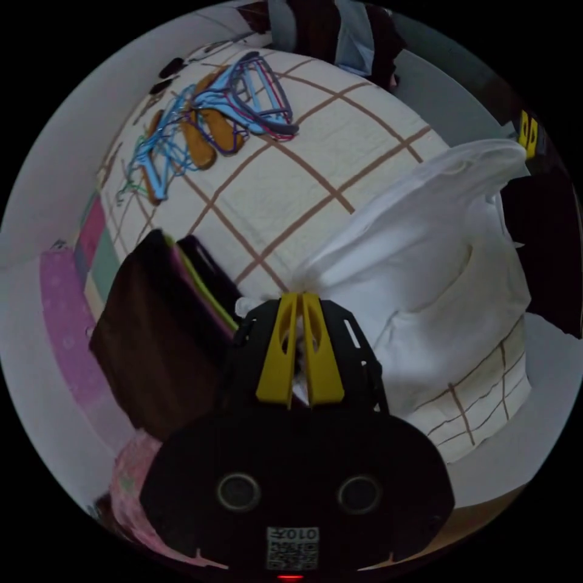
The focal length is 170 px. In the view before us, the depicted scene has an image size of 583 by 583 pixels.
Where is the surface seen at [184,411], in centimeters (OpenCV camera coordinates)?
(-16.1, 16.6, 18.6)

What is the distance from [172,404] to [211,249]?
0.29 metres

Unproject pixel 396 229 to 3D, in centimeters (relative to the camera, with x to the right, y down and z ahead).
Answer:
(18.4, -12.3, 26.1)

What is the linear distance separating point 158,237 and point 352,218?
34.5 centimetres

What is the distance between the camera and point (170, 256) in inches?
9.95

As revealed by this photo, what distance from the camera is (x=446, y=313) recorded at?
9.72 inches

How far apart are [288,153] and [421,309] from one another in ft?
1.24

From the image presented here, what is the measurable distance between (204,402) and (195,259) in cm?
26.2

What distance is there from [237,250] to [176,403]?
28.2 centimetres

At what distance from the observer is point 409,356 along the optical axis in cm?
27.7

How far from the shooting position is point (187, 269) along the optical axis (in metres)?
0.27

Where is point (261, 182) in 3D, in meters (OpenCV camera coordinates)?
(-0.062, -0.214, 0.271)

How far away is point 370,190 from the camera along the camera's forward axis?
0.24 m

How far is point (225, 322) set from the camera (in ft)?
0.89

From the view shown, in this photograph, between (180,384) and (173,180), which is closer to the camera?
(180,384)

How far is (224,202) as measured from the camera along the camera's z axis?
29.4 centimetres

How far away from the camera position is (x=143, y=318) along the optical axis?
22.0 centimetres

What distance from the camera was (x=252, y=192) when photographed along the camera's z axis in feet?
0.92

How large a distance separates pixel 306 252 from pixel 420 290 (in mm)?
215

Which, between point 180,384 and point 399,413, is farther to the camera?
point 399,413
